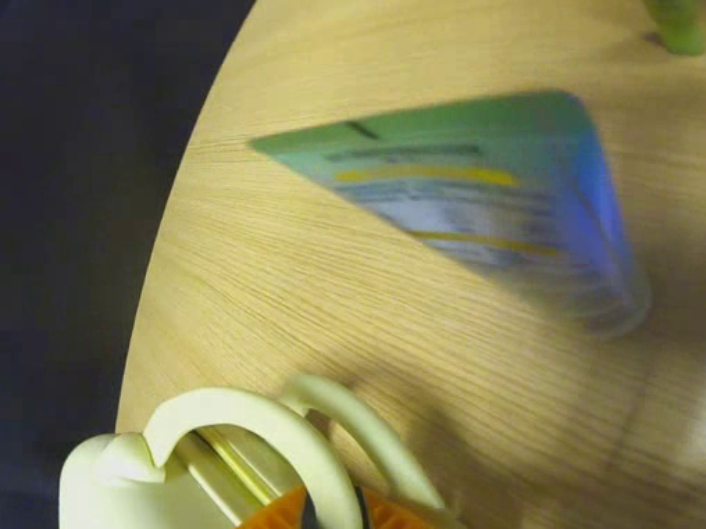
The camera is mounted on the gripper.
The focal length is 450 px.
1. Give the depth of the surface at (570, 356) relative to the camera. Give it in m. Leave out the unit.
0.174
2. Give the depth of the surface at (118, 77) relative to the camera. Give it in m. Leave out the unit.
0.425
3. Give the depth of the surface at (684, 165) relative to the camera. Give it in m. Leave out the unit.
0.154
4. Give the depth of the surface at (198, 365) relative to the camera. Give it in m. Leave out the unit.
0.387
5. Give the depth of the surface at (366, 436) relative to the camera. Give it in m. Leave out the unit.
0.150
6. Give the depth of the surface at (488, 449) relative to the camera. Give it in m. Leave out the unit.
0.185
